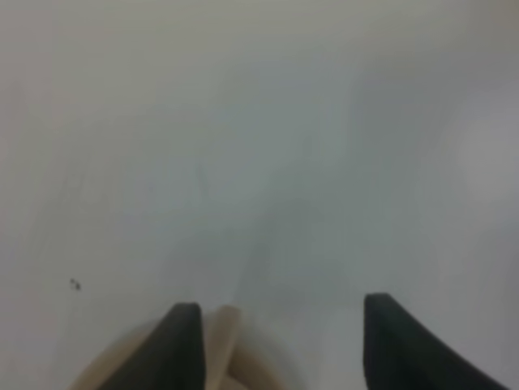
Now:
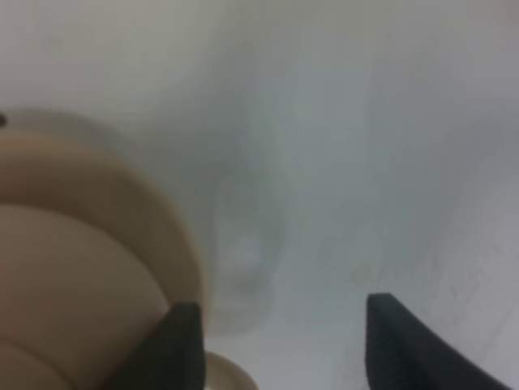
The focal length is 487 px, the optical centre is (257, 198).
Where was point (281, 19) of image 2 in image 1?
[374, 275]
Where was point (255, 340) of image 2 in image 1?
out of view
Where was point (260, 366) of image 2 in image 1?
out of view
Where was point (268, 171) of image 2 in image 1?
[363, 376]
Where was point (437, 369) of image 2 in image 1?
on the gripper
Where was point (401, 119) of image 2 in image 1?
[459, 347]
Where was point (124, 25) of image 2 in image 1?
[278, 275]
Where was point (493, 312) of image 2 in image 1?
out of view
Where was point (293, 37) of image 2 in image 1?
[381, 287]
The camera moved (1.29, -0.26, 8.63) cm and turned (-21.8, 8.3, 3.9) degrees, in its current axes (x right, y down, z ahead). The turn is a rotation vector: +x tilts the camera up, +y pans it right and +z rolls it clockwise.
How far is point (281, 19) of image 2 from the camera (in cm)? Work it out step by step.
Same point in image 1: (374, 275)
Lens distortion: small
Without the rotation = (374, 275) rotated by (21.8, -8.3, -3.9) degrees = (300, 82)
Disparity in y = 82 - 19 = 63 px
Pixels from centre = 82 - 198 = -116 px
Depth = (focal length * move down - pixels from centre * move ahead) / disparity = (487 * (-0.26) - (-116) * 8.63) / 63 = (-126.62 - (-1001.08)) / 63 = 874.46 / 63 = 13.9 cm
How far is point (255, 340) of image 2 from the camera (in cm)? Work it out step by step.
Same point in image 1: out of view, so can't triangulate
Estimated depth ~ 16.8 cm
